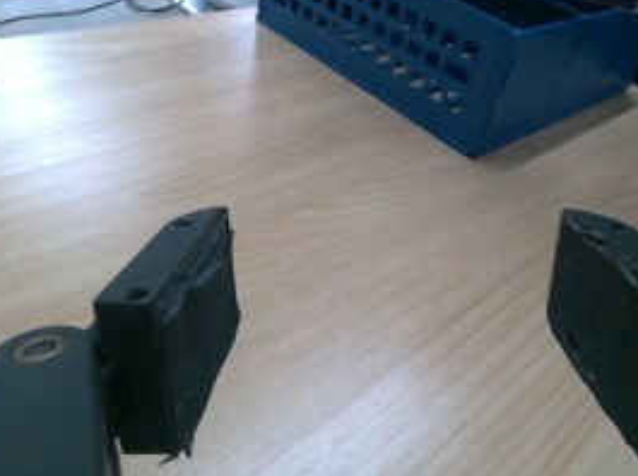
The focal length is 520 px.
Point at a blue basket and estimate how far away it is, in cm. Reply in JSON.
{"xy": [489, 56], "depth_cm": 32.2}
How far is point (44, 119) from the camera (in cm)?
30.9
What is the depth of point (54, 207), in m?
0.258
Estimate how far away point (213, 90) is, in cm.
36.9
